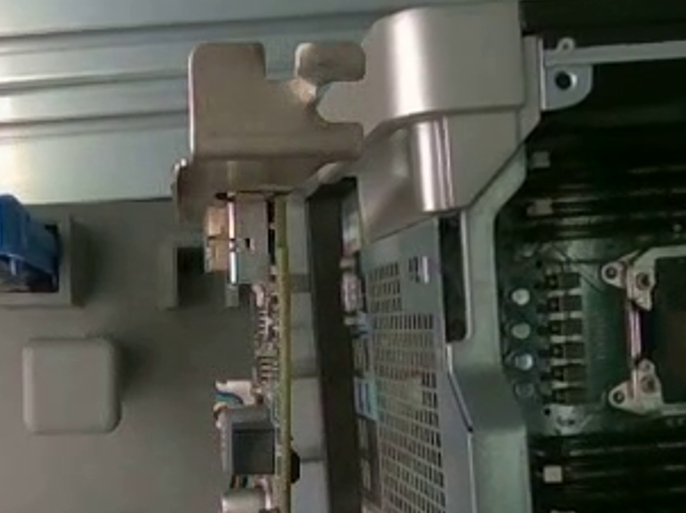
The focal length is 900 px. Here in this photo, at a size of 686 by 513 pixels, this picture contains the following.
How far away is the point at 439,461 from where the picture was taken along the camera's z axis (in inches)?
11.09

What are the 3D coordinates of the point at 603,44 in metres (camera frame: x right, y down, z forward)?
(0.071, -0.058, 0.272)

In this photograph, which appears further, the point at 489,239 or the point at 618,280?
the point at 618,280

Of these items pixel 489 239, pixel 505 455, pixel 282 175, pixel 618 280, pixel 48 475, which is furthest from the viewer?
pixel 618 280

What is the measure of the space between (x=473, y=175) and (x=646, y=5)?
6.6 cm

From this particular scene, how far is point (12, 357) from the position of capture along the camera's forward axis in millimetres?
388

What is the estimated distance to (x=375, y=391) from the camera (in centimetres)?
36.1

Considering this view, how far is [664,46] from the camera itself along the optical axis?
276mm

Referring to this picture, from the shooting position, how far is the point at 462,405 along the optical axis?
0.861ft

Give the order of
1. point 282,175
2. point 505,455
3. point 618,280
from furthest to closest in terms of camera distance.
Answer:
1. point 618,280
2. point 505,455
3. point 282,175

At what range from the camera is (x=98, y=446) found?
1.288 feet

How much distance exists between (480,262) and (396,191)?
0.238 ft

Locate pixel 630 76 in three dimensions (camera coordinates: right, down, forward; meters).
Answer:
(0.083, -0.052, 0.287)

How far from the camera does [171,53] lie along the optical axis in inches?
16.51

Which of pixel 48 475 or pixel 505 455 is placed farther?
pixel 48 475

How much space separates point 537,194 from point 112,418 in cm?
23.0

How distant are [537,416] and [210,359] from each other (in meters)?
0.149

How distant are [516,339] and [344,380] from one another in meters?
0.079

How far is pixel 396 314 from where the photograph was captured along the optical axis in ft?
1.073

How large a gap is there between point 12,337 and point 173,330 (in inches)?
2.91

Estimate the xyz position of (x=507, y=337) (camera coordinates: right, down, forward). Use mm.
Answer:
(72, 37, 415)

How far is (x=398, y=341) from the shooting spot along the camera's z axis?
32.5 cm
